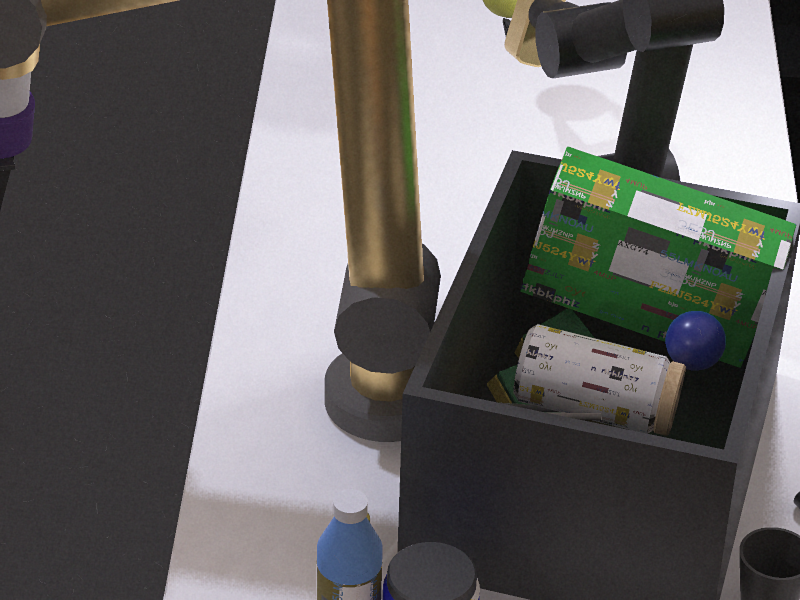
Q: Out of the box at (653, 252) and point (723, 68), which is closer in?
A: box at (653, 252)
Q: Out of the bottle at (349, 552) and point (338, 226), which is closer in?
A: bottle at (349, 552)
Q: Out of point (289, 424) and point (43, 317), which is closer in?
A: point (289, 424)
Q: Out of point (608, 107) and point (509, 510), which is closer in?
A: point (509, 510)
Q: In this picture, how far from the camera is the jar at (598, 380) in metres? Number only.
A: 2.12
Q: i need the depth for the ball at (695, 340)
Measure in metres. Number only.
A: 2.14
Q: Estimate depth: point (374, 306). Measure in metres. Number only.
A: 2.21
